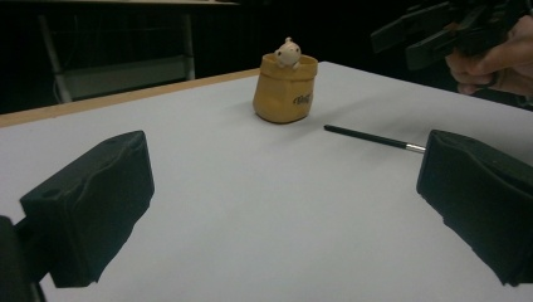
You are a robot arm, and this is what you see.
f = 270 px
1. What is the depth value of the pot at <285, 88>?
Estimated at 34.6 centimetres.
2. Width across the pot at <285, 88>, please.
Roughly 7.4 centimetres.
